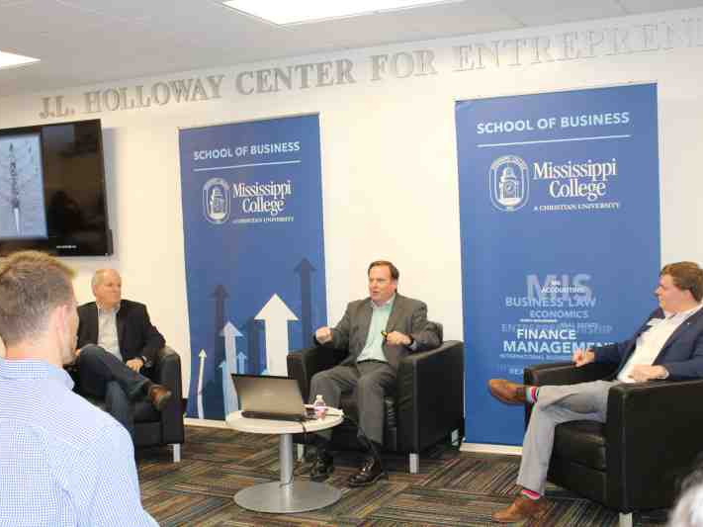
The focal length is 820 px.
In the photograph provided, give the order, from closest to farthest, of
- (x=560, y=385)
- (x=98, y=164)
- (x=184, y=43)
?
(x=560, y=385) → (x=184, y=43) → (x=98, y=164)

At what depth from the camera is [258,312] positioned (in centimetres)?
618

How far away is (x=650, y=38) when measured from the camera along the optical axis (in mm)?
4967

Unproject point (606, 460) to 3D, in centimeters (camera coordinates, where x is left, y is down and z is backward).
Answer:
(-122, 94, -390)

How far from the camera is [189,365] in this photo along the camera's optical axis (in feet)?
21.5

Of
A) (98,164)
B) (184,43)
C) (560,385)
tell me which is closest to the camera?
(560,385)

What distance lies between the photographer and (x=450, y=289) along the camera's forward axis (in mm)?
5619

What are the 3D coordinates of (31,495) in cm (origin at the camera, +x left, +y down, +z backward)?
(57, 42, -148)

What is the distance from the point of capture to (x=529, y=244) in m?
5.26

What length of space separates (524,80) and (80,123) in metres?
3.51

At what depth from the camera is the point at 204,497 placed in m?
4.74

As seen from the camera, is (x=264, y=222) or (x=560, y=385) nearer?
(x=560, y=385)

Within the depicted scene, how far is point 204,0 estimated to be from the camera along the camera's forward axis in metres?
4.51

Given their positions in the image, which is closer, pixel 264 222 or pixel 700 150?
pixel 700 150

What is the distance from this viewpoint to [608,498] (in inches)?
153

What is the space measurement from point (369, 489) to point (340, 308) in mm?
1614

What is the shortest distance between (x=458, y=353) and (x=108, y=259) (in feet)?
10.5

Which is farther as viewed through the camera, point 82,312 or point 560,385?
point 82,312

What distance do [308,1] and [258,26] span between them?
0.48 meters

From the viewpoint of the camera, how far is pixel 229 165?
247 inches

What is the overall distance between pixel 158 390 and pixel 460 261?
2154mm

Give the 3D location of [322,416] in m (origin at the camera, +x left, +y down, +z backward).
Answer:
(0.16, 0.84, -4.51)

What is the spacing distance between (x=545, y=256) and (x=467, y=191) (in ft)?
2.22
